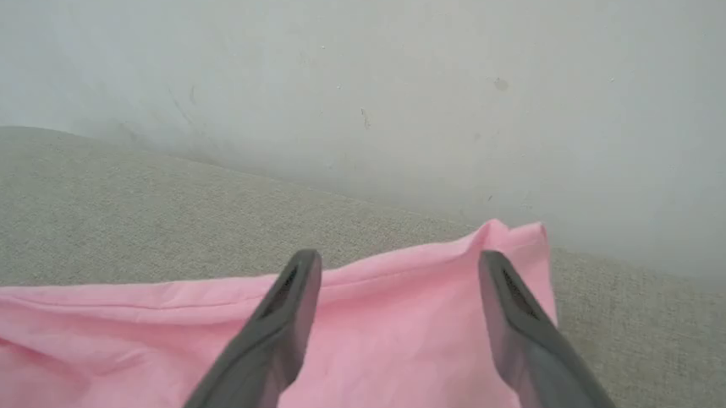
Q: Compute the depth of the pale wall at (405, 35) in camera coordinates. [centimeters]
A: 30.1 centimeters
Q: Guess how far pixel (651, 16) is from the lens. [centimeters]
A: 22.1 centimeters
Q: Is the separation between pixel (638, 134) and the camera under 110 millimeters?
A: no
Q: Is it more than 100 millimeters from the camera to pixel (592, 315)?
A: yes
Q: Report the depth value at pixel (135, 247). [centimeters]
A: 29.8 centimeters
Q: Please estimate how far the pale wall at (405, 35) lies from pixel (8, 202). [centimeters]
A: 35.6 centimeters
